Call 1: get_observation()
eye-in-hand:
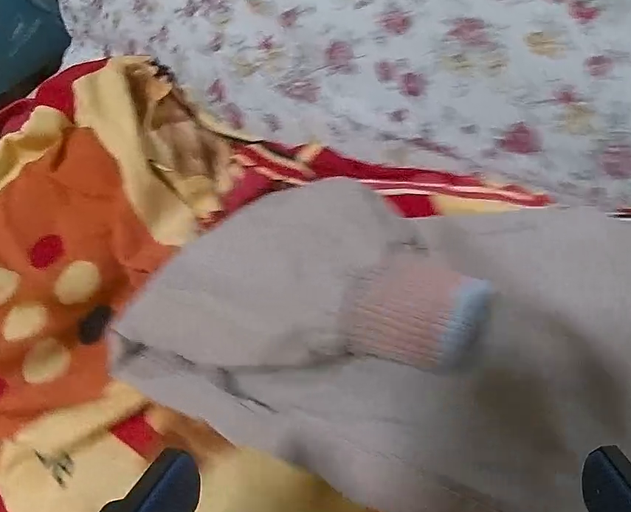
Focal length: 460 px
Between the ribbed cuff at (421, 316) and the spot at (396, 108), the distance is 22.4 centimeters.
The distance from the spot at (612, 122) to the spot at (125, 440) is 37.2 centimeters.
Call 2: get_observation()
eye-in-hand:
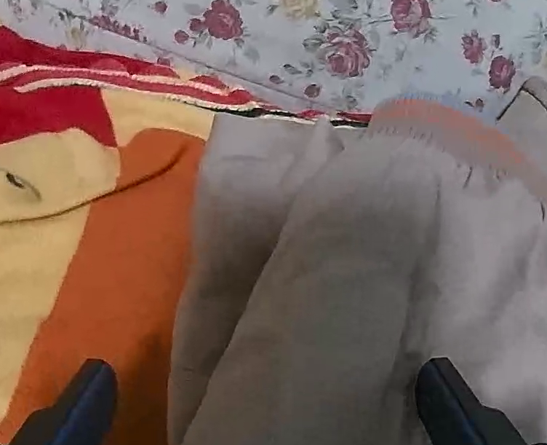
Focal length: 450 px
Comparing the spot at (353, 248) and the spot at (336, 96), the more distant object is the spot at (336, 96).
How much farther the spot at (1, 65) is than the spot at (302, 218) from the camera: 11.5 centimeters.
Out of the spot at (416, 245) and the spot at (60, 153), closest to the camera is the spot at (416, 245).
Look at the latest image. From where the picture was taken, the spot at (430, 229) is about 13.2 centimeters away.
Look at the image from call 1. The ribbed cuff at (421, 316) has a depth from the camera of 17.2 centimeters.
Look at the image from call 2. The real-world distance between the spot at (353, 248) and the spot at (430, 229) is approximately 2.9 centimeters.
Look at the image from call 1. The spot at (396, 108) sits 34.5 centimeters from the camera.
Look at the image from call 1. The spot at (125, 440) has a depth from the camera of 21.3 centimeters.
